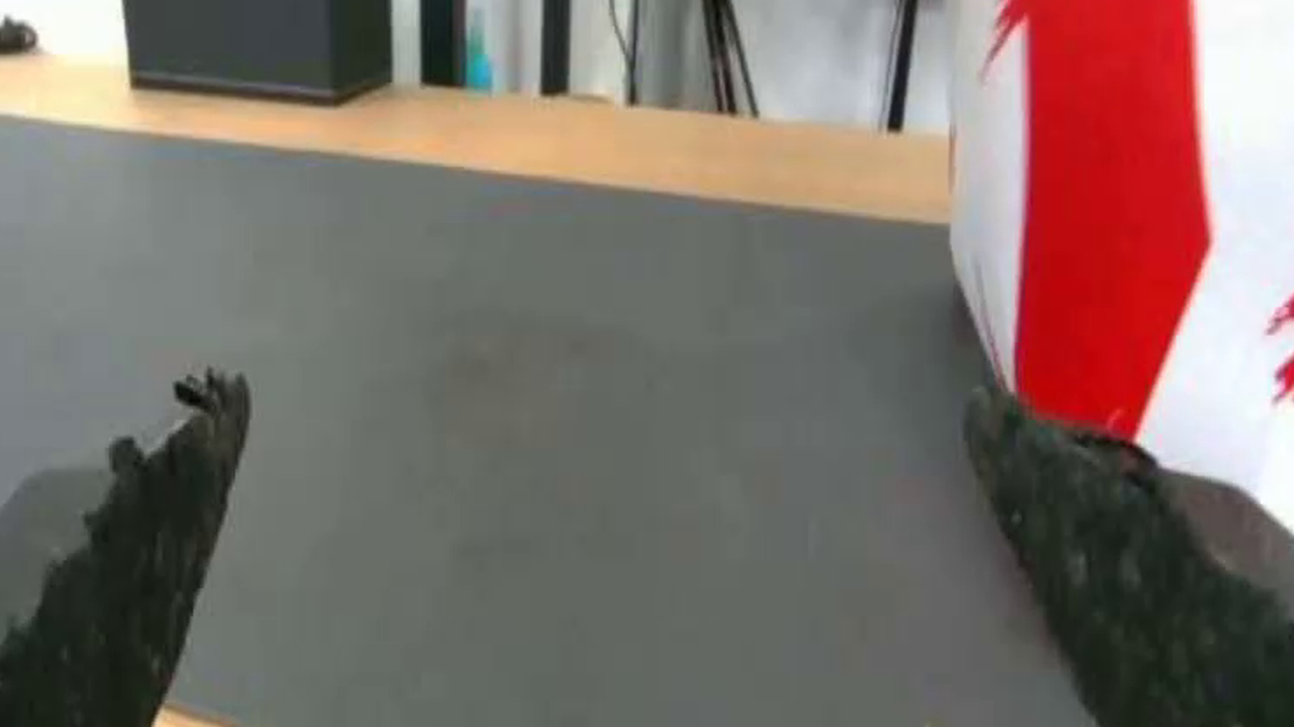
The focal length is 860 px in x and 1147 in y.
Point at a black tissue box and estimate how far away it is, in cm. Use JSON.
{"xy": [229, 16], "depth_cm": 72.2}
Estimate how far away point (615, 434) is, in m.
0.331
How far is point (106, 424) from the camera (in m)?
0.325
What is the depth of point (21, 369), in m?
0.355
